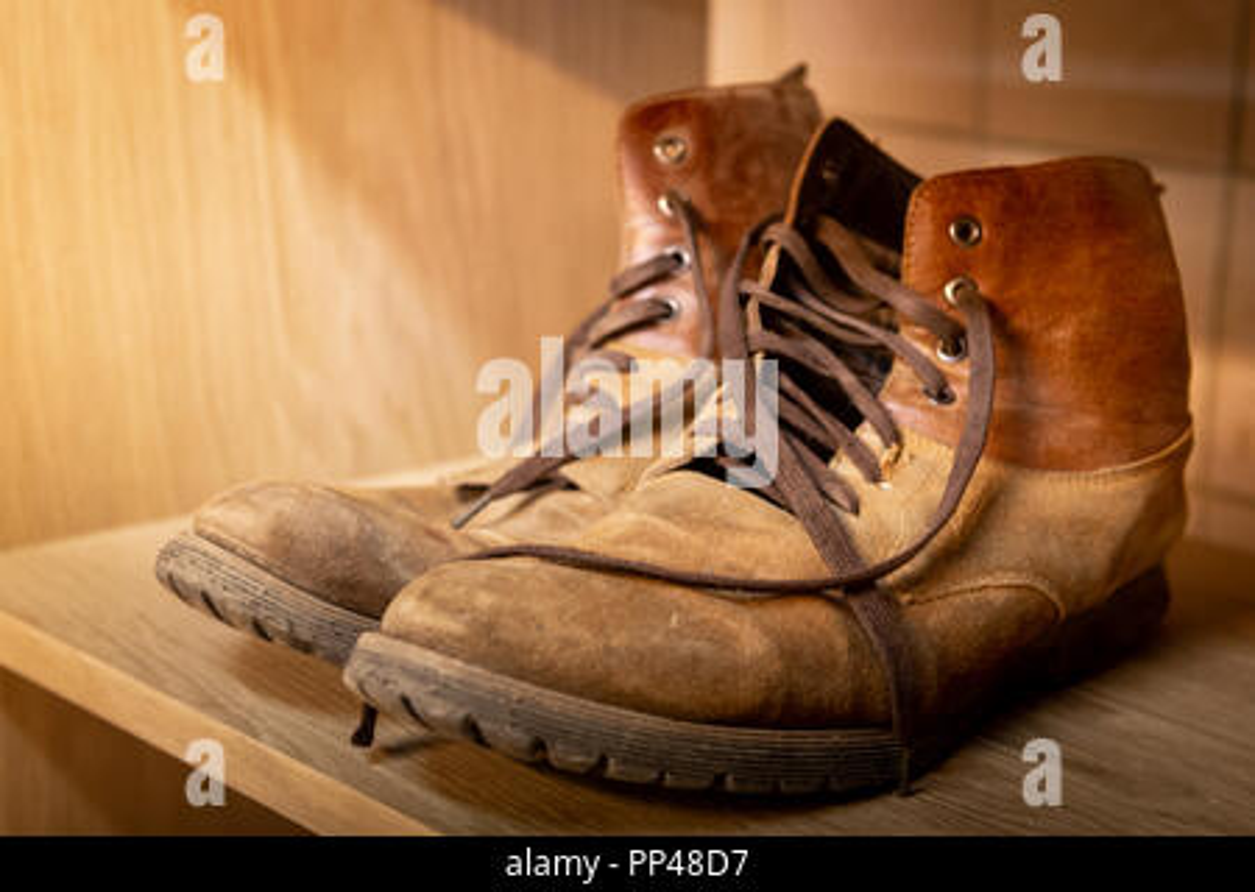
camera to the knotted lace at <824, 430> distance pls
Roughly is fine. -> 725 millimetres
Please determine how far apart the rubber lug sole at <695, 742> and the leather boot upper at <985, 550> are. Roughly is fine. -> 113 millimetres
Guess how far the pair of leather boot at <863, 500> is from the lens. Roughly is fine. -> 702 millimetres
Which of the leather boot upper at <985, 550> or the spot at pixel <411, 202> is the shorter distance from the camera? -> the leather boot upper at <985, 550>
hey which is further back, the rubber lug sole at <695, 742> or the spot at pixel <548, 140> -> the spot at pixel <548, 140>
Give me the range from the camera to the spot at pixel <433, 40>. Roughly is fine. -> 988 millimetres
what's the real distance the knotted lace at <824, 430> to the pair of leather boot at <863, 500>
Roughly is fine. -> 32 millimetres
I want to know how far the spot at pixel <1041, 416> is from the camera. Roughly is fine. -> 715 millimetres
